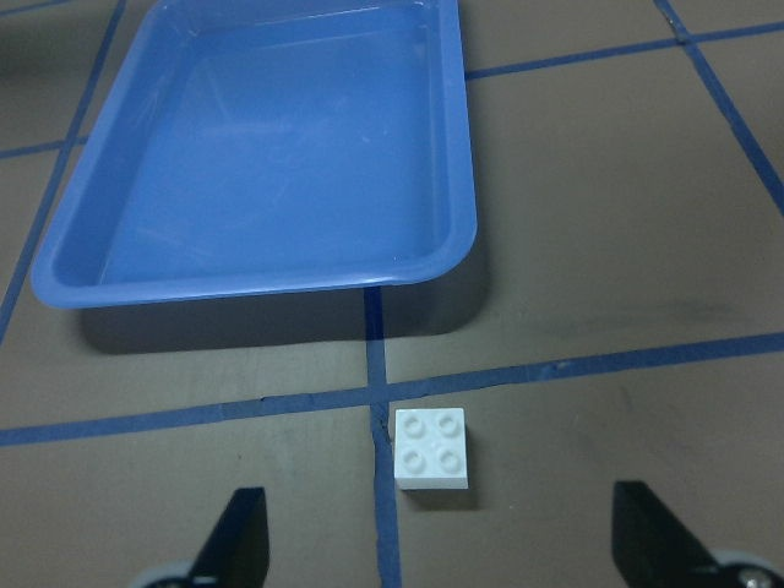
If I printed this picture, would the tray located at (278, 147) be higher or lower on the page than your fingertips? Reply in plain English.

The tray located at (278, 147) is higher in the picture.

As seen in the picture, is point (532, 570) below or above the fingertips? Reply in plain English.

In the picture, point (532, 570) is below the fingertips.

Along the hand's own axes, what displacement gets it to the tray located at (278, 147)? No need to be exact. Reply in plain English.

Go 4 inches left, 5 inches up and 11 inches forward.

